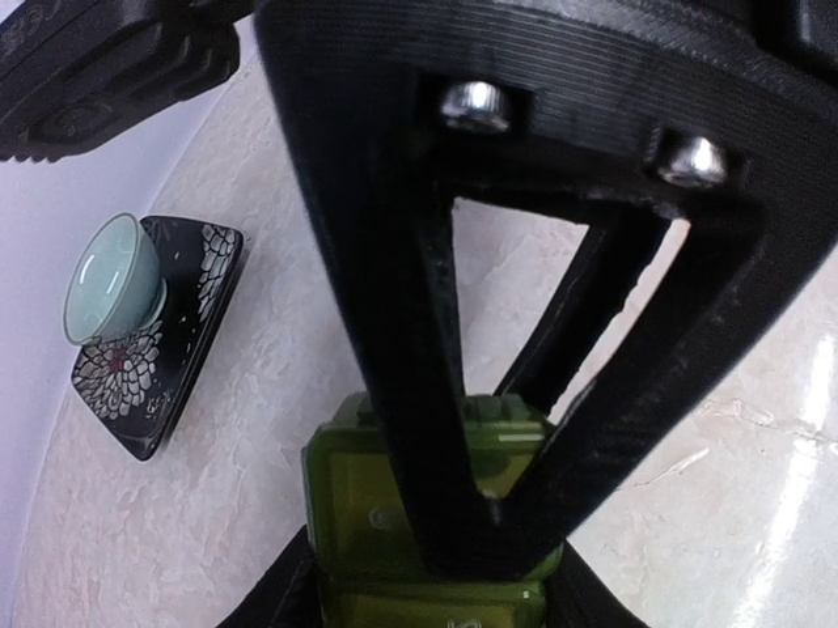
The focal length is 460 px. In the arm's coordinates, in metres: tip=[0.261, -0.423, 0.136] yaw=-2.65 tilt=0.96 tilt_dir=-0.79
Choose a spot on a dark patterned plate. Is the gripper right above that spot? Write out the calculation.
Dark patterned plate: at (135, 380)
Going straight down, the gripper lands at: (426, 543)
Gap right in the picture: about -0.316 m
Gap up in the picture: about 0.109 m
Picture right, in the arm's axes = (cos(yaw), sin(yaw)) = (cos(-2.65), sin(-2.65)) = (-0.882, -0.472)
Picture up, in the arm's axes = (-sin(yaw), cos(yaw)) = (0.472, -0.882)
Move = gap right * picture right + gap up * picture up = -0.316 * (-0.882, -0.472) + 0.109 * (0.472, -0.882) = (0.330, 0.053) m
Target = tip + move = (0.261, -0.423) + (0.330, 0.053) = (0.591, -0.370) m
Length of the move = sqrt(0.330^2 + 0.053^2) = 0.334 m
Lined up (within 0.02 m)? 0.334 >= 0.02, so no
